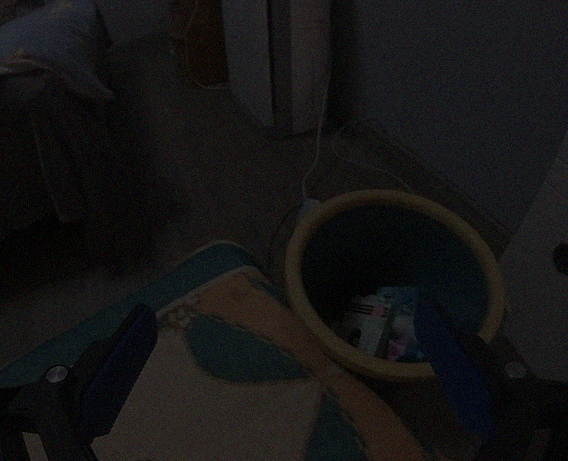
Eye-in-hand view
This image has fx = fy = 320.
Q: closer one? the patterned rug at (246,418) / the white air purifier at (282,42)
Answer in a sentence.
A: Looking at the patterned rug at (246,418) and the white air purifier at (282,42), the camera sits closer to the patterned rug.
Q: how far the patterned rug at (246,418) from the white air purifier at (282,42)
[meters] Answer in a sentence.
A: A string stretched from the patterned rug at (246,418) to the white air purifier at (282,42) would measure 0.888 m.
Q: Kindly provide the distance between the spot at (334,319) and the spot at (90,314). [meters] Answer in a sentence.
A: The real-world distance between the spot at (334,319) and the spot at (90,314) is approximately 0.503 m.
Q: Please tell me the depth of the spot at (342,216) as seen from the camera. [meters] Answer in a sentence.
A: Along the camera's viewing axis, the spot at (342,216) is 0.408 m out.
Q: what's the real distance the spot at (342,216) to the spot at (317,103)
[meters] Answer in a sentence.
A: A straight line from the spot at (342,216) to the spot at (317,103) would be 0.703 m long.
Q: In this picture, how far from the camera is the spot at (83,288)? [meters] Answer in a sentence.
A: Measured from the camera, the spot at (83,288) is 0.625 m away.
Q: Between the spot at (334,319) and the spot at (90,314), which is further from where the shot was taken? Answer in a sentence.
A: Of the two, the spot at (90,314) and the spot at (334,319), the farther is the spot at (90,314).
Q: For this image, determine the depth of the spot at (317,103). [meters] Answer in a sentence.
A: From the look of it, the spot at (317,103) is 0.986 m from the camera.
